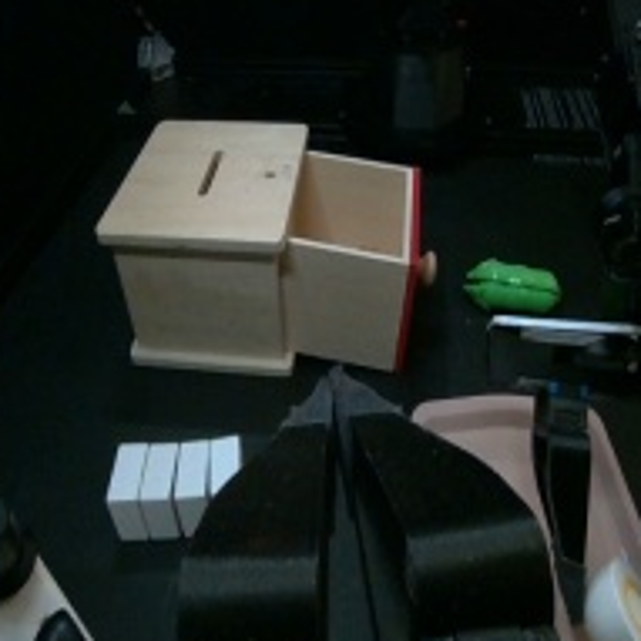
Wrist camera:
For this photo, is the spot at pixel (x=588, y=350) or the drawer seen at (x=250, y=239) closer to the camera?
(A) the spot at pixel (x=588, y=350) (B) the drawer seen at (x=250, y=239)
(A)
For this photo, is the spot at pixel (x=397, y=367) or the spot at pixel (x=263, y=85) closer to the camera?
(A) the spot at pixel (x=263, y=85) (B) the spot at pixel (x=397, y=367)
(B)
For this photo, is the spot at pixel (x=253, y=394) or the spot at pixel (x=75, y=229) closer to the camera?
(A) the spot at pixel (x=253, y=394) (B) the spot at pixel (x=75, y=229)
(A)
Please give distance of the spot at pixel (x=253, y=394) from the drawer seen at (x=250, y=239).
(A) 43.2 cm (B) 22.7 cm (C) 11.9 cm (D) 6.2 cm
(C)
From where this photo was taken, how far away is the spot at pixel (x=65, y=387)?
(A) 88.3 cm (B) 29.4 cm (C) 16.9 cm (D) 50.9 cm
(D)
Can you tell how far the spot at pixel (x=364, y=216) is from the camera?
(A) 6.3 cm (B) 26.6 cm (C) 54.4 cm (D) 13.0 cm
(C)
